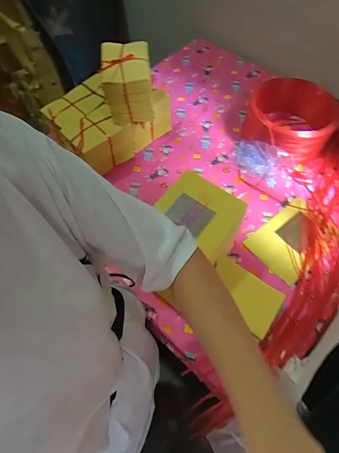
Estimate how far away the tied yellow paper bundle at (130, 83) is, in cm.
80.6
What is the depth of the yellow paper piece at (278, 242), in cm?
76.9
